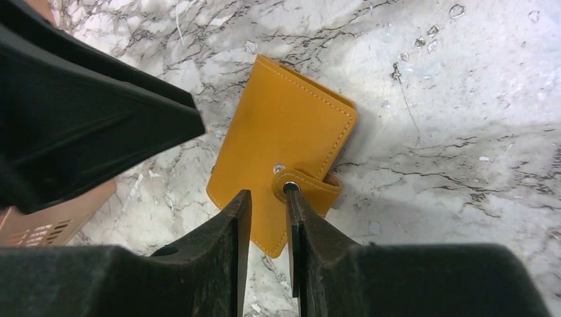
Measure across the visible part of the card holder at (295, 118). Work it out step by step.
Real span: about 8.1 cm
Edge pixels: (225, 139), (342, 186)
Apparent span = sqrt((342 - 225)^2 + (186 - 139)^2) = 126 px
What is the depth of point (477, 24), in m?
0.13
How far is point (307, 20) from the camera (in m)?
0.17
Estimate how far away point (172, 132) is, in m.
0.14
